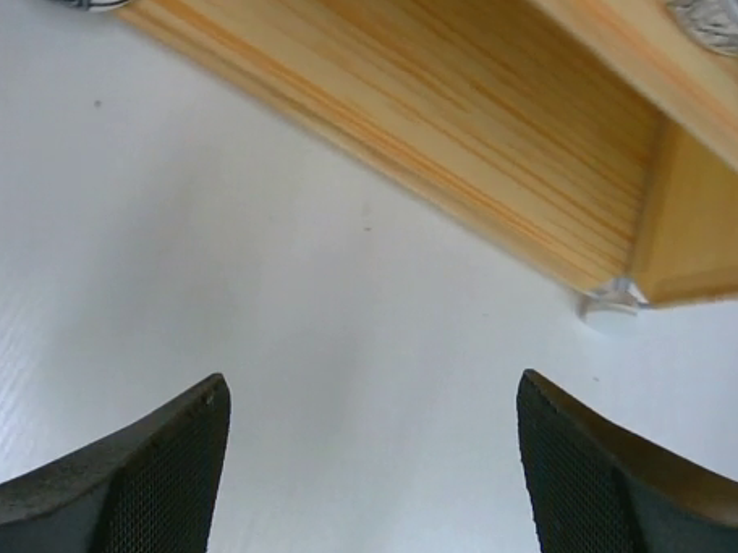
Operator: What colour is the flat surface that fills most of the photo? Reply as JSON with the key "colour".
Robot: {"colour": "white"}
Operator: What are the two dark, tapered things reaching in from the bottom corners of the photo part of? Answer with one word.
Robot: Gripper
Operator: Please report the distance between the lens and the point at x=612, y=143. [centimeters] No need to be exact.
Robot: 41
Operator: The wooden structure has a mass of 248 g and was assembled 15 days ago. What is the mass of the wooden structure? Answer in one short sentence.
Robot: The wooden structure has a mass of 248 g.
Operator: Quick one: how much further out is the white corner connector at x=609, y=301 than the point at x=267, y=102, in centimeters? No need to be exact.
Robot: 7
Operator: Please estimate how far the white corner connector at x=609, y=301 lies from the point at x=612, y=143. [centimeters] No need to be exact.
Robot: 10
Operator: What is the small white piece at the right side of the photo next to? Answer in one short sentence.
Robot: It is next to the corner of the wooden structure.
